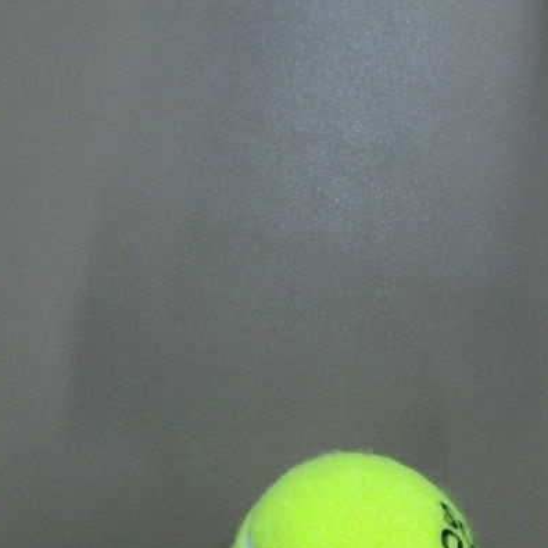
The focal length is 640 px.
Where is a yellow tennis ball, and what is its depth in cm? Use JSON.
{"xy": [353, 525], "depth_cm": 15.3}
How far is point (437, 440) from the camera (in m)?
0.216
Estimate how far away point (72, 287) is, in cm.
21.7
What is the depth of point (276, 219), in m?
0.227
